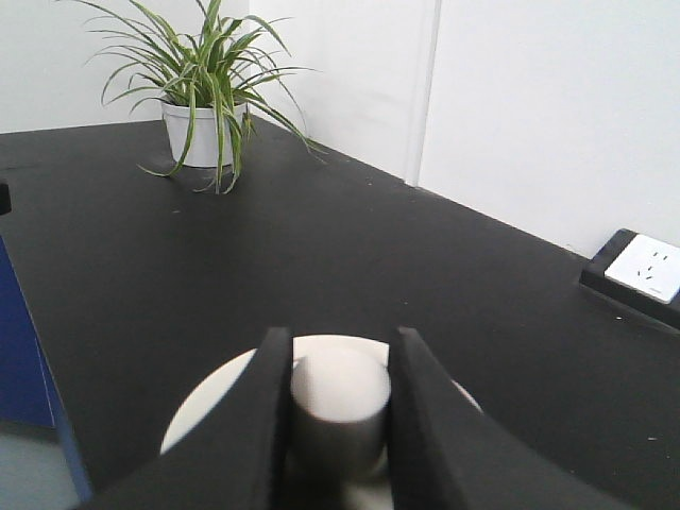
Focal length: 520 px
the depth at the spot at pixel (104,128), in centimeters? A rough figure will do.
about 136 cm
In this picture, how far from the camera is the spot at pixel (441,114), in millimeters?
about 1005 mm
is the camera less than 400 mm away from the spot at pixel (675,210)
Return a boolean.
false
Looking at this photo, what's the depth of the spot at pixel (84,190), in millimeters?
about 958 mm
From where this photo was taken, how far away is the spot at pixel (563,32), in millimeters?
about 783 mm
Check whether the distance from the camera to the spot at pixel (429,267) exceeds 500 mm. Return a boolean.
true
